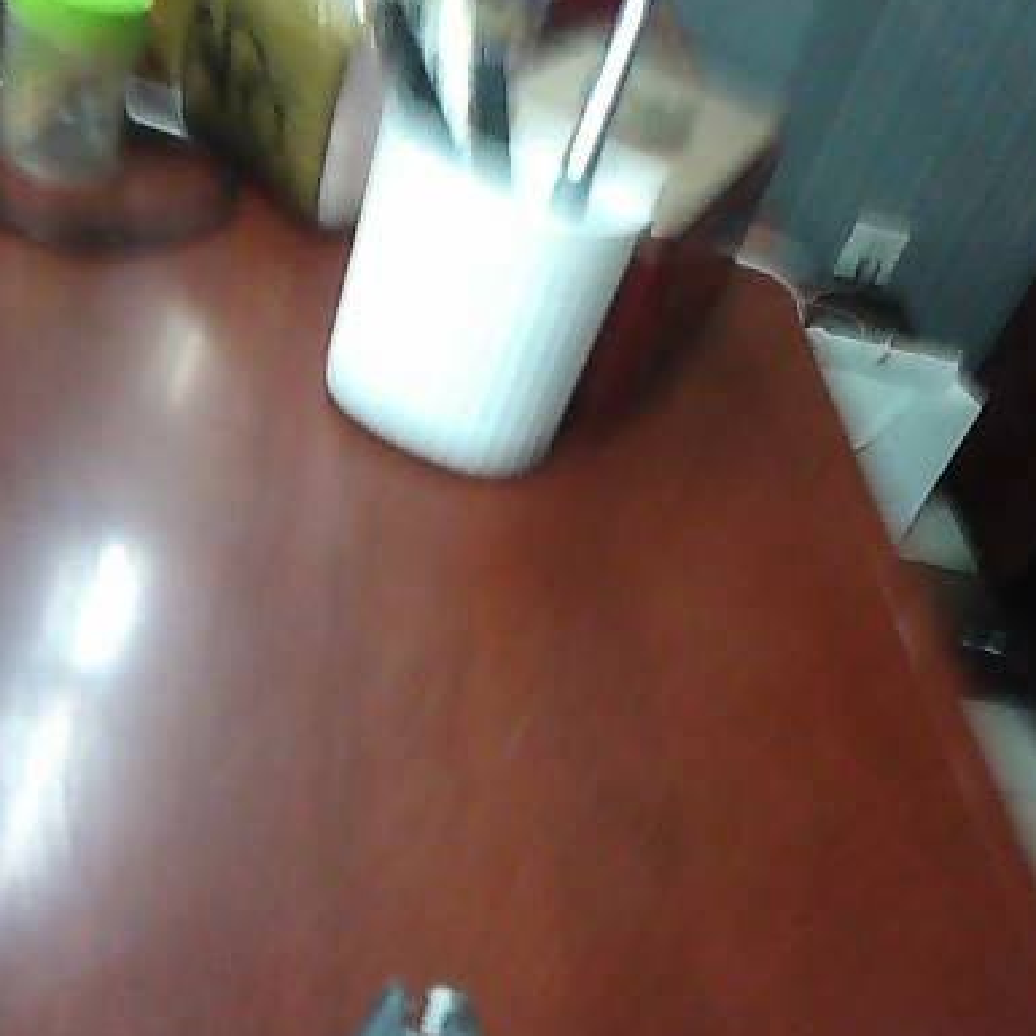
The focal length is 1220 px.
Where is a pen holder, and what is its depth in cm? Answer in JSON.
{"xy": [477, 289], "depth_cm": 37.6}
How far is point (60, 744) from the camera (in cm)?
28.9
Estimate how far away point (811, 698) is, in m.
0.38
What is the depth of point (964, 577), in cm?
179.5
